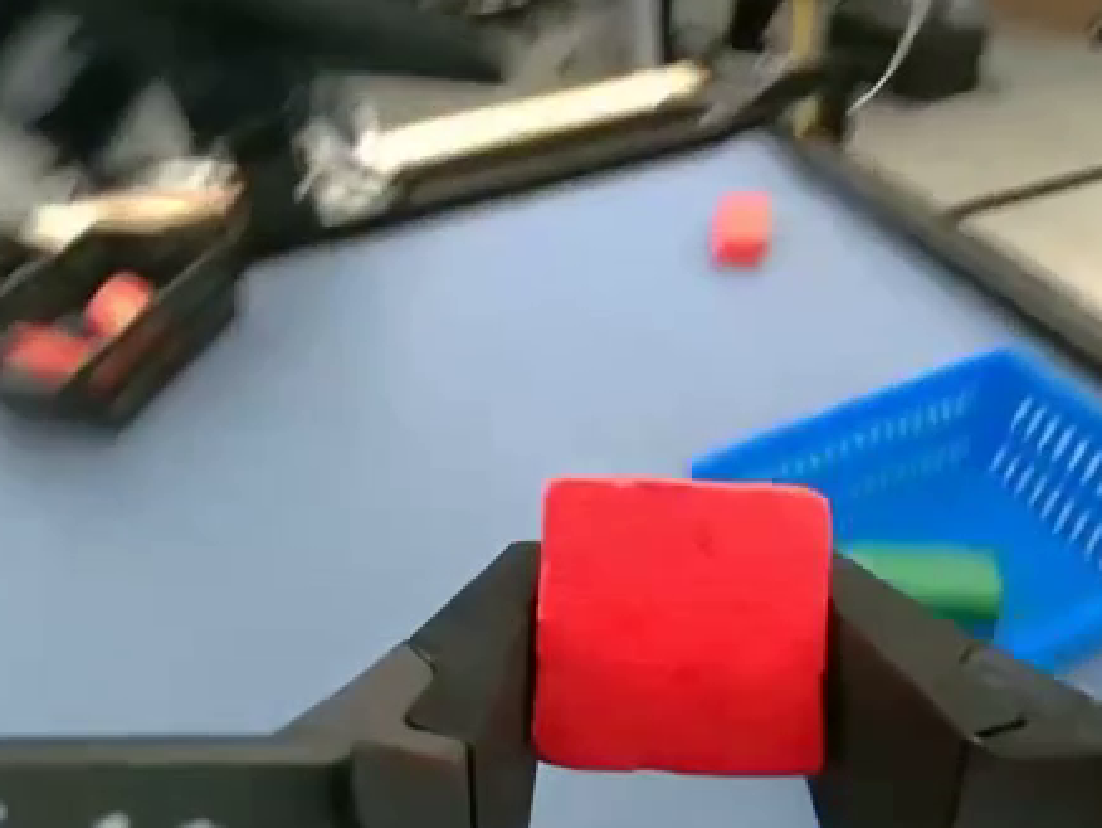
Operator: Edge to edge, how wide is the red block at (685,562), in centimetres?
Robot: about 2.9 cm
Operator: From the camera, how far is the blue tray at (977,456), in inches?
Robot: about 13.4 in
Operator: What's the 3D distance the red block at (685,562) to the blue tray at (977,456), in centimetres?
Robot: about 30.2 cm
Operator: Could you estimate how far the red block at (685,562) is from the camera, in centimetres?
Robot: about 8.2 cm
